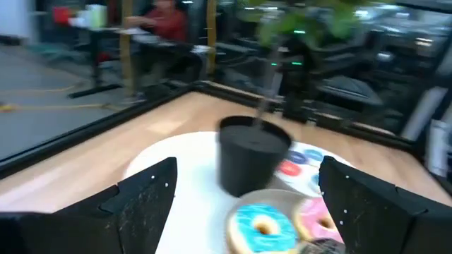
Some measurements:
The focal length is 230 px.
- Is the small blue donut at <297, 157> at a distance of less than 200 mm from the tips of the gripper fingers?
A. No
B. Yes
- A
- How much should the hand move in the plane normal to the approach direction to point right at the light blue donut at <281, 242>?
A. left 49 mm, then up 150 mm
B. right 49 mm, then down 150 mm
C. right 49 mm, then up 150 mm
D. left 49 mm, then down 150 mm
- B
- how far forward along the tool axis is the light blue donut at <281, 242> relative to the finger tips
A. 227 mm
B. 151 mm
C. 100 mm
D. 66 mm
- C
